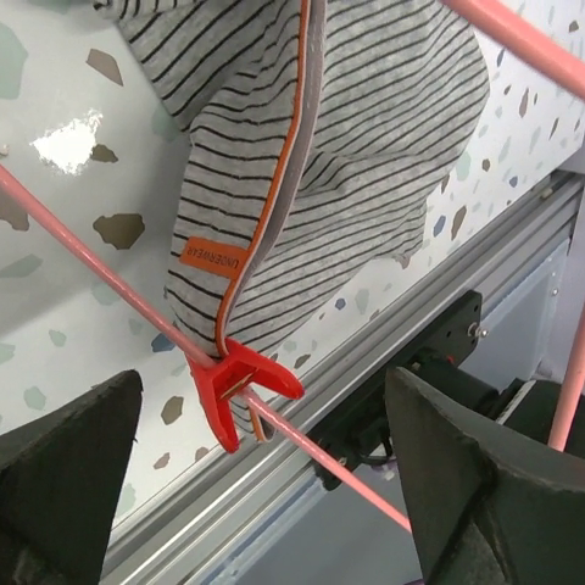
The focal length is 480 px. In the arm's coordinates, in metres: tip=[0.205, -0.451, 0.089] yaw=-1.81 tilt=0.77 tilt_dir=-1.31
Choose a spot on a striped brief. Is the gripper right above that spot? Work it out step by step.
Striped brief: pixel (357, 110)
Where the gripper would land: (228, 347)
Gap right in the image ~ 0.101 m
Gap up in the image ~ 0.064 m
Image right, in the arm's axes = (cos(yaw), sin(yaw)) = (cos(-1.81), sin(-1.81)) = (-0.237, -0.972)
Image up, in the arm's axes = (-sin(yaw), cos(yaw)) = (0.972, -0.237)
Move = gap right * image right + gap up * image up = 0.101 * (-0.237, -0.972) + 0.064 * (0.972, -0.237) = (0.038, -0.113) m
New position = tip + move = (0.205, -0.451) + (0.038, -0.113) = (0.243, -0.564) m
Distance to move = sqrt(0.038**2 + (-0.113)**2) = 0.119 m
Lined up (within 0.02 m)? 0.119 >= 0.02, so no
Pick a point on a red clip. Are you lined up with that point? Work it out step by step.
Red clip: pixel (240, 384)
Where the gripper would land: (228, 347)
Gap right in the image ~ 0.000 m
Gap up in the image ~ -0.013 m
Image right, in the arm's axes = (cos(yaw), sin(yaw)) = (cos(-1.81), sin(-1.81)) = (-0.237, -0.972)
Image up, in the arm's axes = (-sin(yaw), cos(yaw)) = (0.972, -0.237)
Move = gap right * image right + gap up * image up = 0.000 * (-0.237, -0.972) + (-0.013) * (0.972, -0.237) = (-0.013, 0.003) m
New position = tip + move = (0.205, -0.451) + (-0.013, 0.003) = (0.192, -0.448) m
Distance to move = sqrt((-0.013)**2 + 0.003**2) = 0.013 m
Lined up (within 0.02 m)? 0.013 < 0.02, so yes
